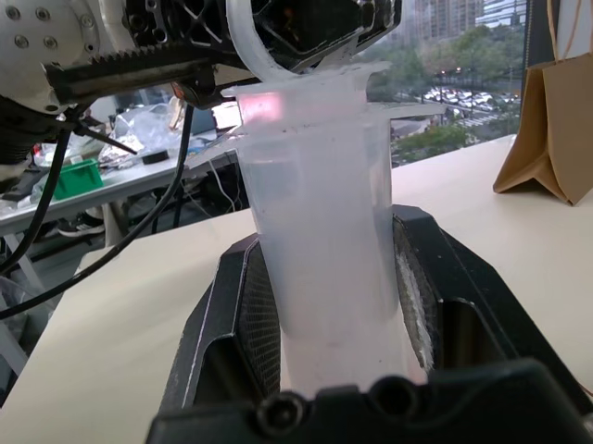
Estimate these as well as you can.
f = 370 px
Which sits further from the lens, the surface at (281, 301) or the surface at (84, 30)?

the surface at (84, 30)

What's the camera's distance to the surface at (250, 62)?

~8.4cm

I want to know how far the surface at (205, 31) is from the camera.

~10.1cm

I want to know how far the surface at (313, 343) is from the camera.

~9.4cm

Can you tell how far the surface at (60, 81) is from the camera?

~9.3cm

